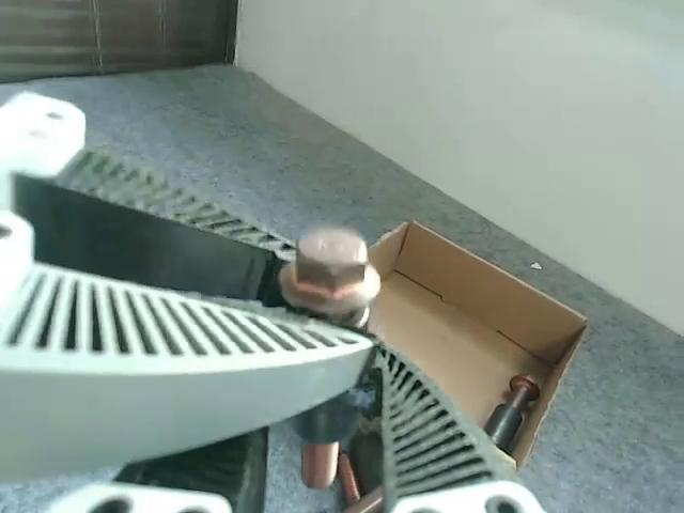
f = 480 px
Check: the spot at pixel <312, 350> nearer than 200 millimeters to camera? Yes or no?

Yes

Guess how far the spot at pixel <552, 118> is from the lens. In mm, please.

Approx. 456 millimeters

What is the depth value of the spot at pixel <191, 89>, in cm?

Approx. 65.2 centimeters

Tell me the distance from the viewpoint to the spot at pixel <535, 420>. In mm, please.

Approx. 277 millimeters

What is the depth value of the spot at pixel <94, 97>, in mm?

Approx. 572 millimeters

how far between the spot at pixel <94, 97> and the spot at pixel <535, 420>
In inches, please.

Approx. 22.8 inches

